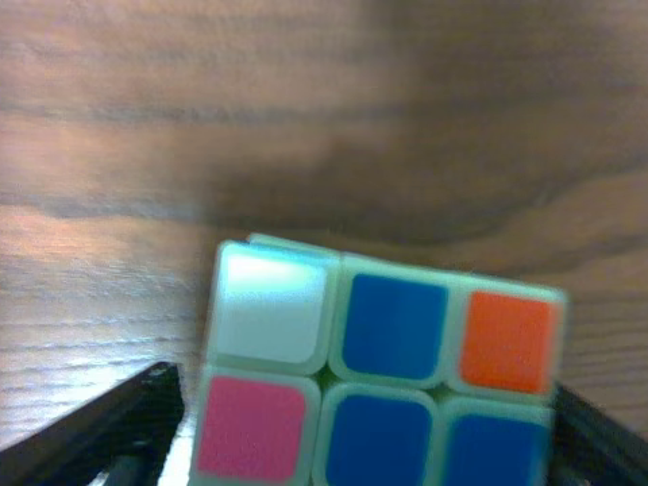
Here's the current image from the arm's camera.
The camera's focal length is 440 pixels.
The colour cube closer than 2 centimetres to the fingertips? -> no
